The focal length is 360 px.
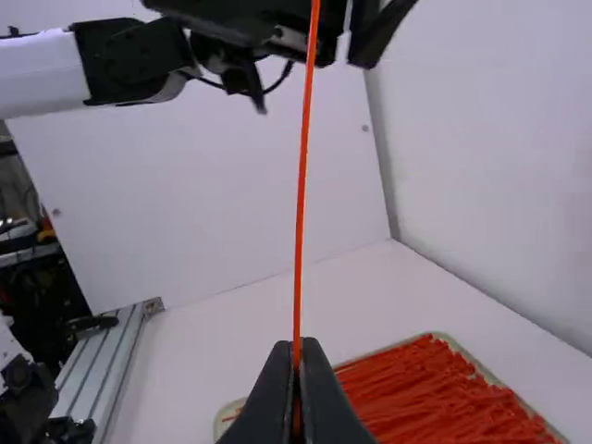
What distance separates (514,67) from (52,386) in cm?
70.8

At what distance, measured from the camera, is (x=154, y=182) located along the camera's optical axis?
81.2 cm

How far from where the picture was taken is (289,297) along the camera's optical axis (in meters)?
0.81

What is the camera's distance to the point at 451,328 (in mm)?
592

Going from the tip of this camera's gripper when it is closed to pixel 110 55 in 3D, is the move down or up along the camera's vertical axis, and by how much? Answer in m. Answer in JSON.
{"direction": "up", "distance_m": 0.160}

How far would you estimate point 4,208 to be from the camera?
1686mm

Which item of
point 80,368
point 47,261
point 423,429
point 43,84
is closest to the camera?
point 43,84

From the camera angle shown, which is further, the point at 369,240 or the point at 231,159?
the point at 369,240

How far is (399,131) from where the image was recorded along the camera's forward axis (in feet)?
2.76

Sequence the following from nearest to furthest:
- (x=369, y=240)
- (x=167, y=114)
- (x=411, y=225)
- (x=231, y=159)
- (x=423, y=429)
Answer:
(x=423, y=429)
(x=167, y=114)
(x=231, y=159)
(x=411, y=225)
(x=369, y=240)

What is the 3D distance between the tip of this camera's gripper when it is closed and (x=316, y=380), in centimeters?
2.6

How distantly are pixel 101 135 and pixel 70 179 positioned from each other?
117mm

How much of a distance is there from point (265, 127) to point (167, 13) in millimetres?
668

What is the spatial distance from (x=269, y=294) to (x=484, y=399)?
1.658 ft

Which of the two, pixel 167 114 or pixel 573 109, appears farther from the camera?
pixel 167 114

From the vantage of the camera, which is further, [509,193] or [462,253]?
[462,253]

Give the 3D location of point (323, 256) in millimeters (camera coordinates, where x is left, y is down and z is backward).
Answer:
(-68, 80, -955)

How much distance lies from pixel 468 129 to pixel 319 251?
1.529 ft

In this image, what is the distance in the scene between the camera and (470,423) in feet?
1.34

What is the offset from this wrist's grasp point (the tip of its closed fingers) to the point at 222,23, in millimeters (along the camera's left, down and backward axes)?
(41, -145, -101)

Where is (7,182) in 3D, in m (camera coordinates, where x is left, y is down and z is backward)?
(1.338, -0.202, -1.661)

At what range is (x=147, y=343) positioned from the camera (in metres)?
0.76

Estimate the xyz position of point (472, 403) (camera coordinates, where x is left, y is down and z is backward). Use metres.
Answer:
(-0.210, 0.213, -0.431)

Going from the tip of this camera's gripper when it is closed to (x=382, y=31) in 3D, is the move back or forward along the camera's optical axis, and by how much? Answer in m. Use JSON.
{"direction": "forward", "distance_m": 0.108}

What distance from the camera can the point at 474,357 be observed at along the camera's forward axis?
0.51 m

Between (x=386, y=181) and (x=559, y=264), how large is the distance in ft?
1.60

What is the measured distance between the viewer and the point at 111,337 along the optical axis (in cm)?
74.8
